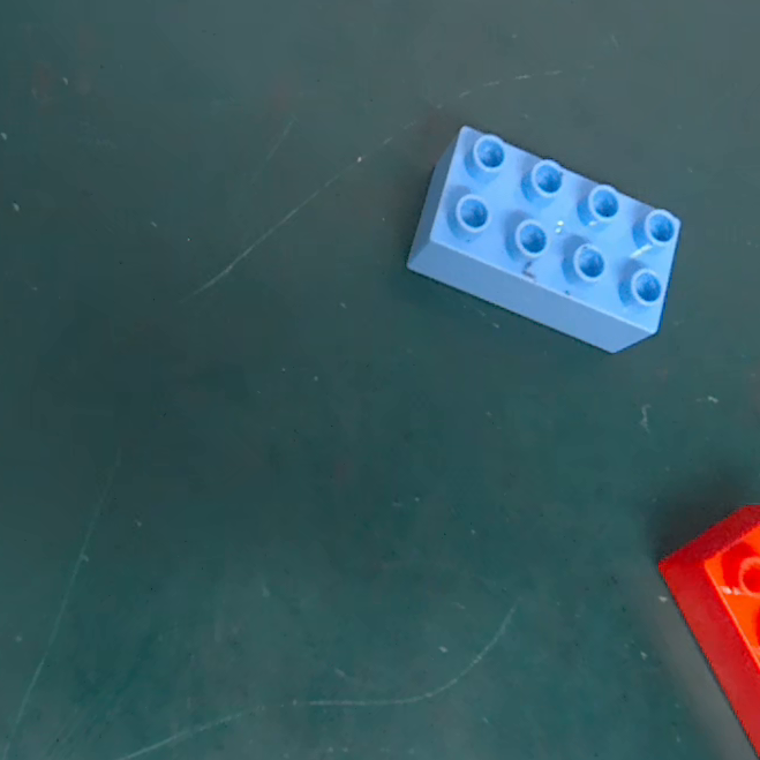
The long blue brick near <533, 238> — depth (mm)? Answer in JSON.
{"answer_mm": 194}
